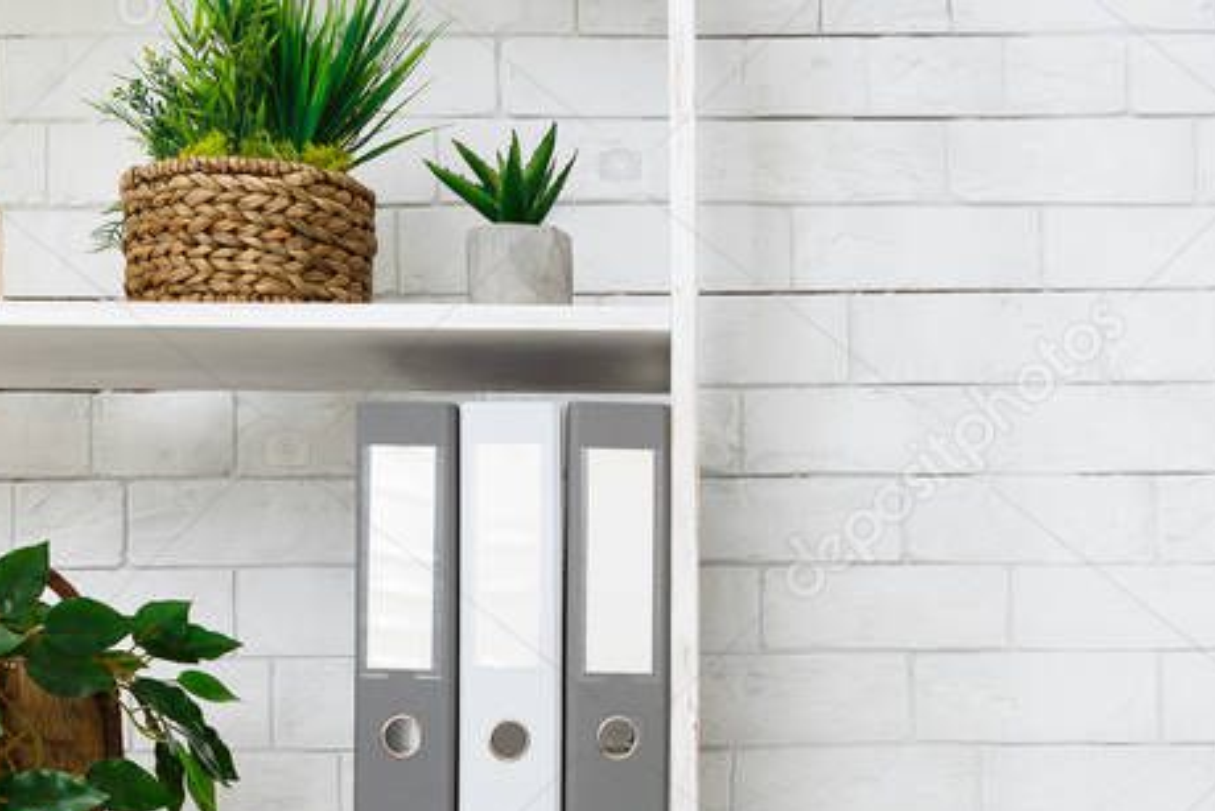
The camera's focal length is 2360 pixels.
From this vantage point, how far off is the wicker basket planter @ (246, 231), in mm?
1654 mm.

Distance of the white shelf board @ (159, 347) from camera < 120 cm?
nope

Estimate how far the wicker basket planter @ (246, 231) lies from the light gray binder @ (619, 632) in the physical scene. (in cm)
roughly 38.5 cm

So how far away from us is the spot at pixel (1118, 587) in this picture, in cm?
I'd estimate 191.3 cm.

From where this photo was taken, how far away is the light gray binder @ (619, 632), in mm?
1636 mm.

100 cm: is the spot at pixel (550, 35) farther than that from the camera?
yep

